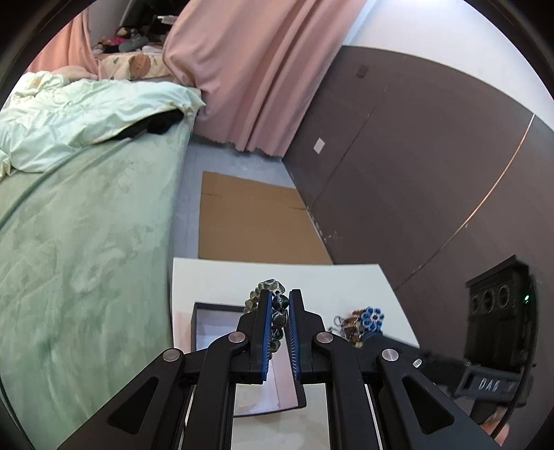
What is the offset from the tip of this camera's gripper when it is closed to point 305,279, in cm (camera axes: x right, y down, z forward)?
(4.6, 3.2, 22.8)

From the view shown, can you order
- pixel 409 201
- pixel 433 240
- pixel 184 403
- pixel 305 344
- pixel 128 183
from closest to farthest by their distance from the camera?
1. pixel 184 403
2. pixel 305 344
3. pixel 128 183
4. pixel 433 240
5. pixel 409 201

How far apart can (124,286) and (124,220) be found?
0.123 m

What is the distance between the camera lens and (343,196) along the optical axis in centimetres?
110.0

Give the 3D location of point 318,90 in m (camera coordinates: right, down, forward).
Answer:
(0.308, -1.165, 1.340)

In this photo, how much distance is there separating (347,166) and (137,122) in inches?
39.90

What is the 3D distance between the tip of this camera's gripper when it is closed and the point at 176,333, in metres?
0.163

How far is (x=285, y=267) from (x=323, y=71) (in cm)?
157.3

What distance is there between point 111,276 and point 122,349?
0.327 feet

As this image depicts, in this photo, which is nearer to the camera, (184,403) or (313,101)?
(184,403)

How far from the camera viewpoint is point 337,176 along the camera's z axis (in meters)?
1.150

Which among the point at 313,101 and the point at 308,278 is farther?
the point at 313,101

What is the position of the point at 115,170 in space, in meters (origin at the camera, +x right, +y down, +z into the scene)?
(-0.349, -0.151, 0.340)

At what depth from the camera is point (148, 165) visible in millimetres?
398

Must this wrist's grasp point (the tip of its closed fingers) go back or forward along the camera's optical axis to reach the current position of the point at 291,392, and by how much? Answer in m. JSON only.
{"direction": "forward", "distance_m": 0.052}

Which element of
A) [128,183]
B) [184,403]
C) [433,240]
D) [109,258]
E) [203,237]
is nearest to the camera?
[184,403]

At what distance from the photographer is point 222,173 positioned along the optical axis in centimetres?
130.6

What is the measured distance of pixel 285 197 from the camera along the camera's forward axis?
1395 mm

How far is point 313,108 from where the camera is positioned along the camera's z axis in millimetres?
1399

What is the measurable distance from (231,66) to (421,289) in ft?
5.298

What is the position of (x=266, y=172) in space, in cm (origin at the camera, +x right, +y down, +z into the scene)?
(-9.4, -51.0, 153.9)

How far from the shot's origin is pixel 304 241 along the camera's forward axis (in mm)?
1152

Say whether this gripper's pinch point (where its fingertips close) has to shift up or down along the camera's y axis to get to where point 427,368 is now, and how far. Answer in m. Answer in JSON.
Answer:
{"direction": "down", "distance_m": 0.039}

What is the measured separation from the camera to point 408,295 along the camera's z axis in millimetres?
708

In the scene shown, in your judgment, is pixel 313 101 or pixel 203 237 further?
pixel 313 101

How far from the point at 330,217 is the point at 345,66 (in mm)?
1101

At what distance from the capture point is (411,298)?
0.692 m
